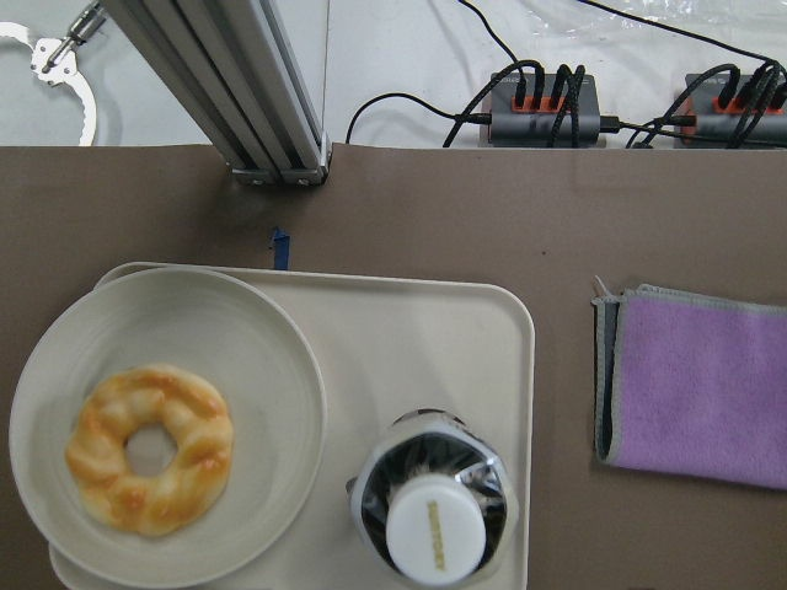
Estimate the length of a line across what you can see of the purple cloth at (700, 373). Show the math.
True span ≈ 11.5 cm
Edge pixels: (687, 473), (711, 298)
Apparent span = √((711 − 687)² + (473 − 298)²) = 177 px
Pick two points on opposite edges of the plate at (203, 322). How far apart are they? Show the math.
True span ≈ 19.6 cm
Edge pixels: (10, 427), (324, 427)
Apparent span = 324 − 10 = 314 px
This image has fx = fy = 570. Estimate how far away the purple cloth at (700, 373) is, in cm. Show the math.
Distance = focal length × true span ÷ apparent span = 570 × 11.5 ÷ 177 = 37.0 cm
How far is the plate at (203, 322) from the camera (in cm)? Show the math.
Distance = focal length × true span ÷ apparent span = 570 × 19.6 ÷ 314 = 35.6 cm
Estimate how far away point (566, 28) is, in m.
0.548
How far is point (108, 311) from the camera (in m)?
0.376
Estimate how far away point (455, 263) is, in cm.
40.1
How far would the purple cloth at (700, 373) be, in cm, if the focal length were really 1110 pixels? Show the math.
Distance = focal length × true span ÷ apparent span = 1110 × 11.5 ÷ 177 = 72.1 cm
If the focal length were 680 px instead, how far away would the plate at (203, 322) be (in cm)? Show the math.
Distance = focal length × true span ÷ apparent span = 680 × 19.6 ÷ 314 = 42.4 cm
